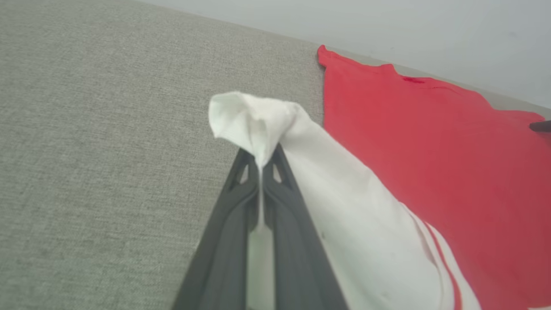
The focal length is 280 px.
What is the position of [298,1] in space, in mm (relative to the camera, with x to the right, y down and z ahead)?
(43, -288, 492)

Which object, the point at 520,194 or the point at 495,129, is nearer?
the point at 520,194

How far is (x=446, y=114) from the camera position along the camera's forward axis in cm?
31.7

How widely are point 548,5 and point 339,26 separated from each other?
1.410 ft

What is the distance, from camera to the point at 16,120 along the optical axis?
6.48 inches

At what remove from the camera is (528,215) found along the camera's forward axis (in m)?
0.242

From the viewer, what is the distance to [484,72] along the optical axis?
0.623m

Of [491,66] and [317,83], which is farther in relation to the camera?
[491,66]

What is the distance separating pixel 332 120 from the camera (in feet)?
0.819

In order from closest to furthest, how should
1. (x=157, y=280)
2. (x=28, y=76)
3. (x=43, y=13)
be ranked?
1. (x=157, y=280)
2. (x=28, y=76)
3. (x=43, y=13)

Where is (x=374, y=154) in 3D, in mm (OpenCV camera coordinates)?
(83, -1, 235)

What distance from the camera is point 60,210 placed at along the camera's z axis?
142 mm

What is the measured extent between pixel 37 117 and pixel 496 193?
1.205 feet

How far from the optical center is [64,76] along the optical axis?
199mm

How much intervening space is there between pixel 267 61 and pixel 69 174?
214 mm

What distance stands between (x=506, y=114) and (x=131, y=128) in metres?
0.451

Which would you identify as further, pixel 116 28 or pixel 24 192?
pixel 116 28

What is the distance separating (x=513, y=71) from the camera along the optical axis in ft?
2.033

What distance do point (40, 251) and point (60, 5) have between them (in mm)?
281

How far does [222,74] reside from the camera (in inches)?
10.01

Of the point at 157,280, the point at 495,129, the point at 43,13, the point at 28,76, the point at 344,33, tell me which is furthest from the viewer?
the point at 344,33

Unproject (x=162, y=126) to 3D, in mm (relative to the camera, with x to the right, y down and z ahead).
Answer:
(-80, -20, 192)

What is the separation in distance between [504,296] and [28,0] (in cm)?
49.8
